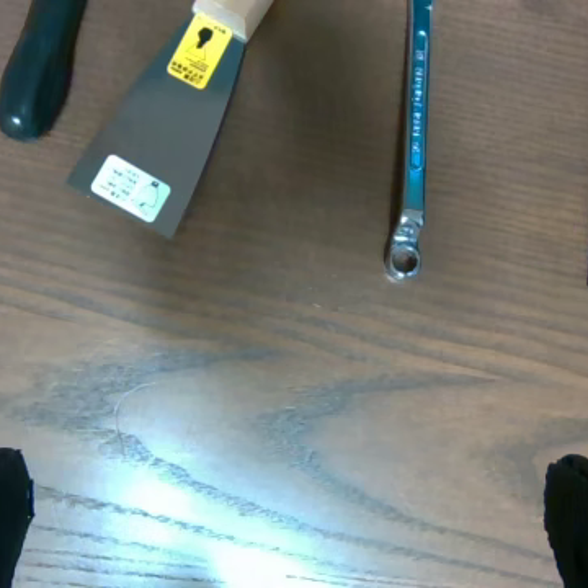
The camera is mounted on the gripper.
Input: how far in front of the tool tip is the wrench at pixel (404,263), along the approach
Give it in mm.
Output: 155
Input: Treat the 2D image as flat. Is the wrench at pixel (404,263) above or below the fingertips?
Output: above
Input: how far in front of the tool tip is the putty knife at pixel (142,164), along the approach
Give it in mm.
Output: 158
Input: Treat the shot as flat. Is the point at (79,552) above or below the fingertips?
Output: below
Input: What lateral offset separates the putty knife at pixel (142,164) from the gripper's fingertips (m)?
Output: 0.063 left
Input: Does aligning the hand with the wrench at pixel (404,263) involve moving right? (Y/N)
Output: Y
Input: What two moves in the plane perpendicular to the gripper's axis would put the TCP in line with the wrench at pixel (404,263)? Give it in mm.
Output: 53 right and 22 down
